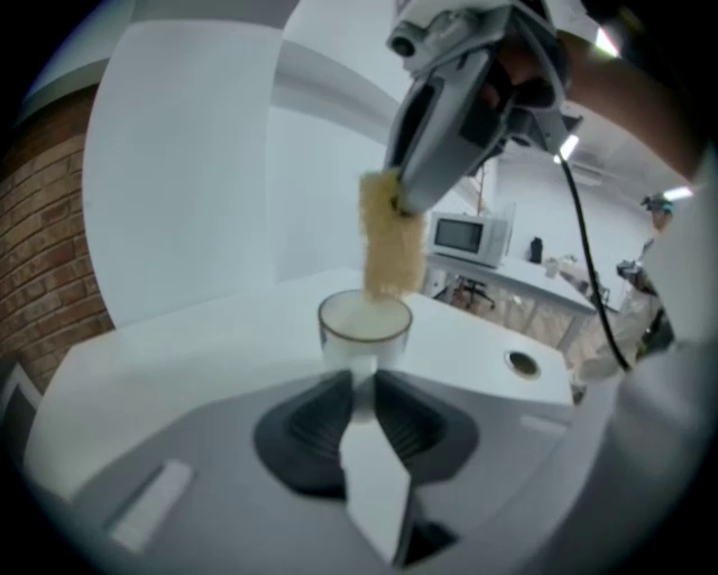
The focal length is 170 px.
Relative to the camera, the surface at (461,263) sits at a depth of 0.856 m.
From where the picture was taken, the surface at (482,299) is about 2.056 m away.
Out of the surface at (232,277) and the scrubber at (389,251), the one further from the camera is the surface at (232,277).
Measured point to point, the surface at (461,263) and the surface at (482,299) are 1.692 m apart.
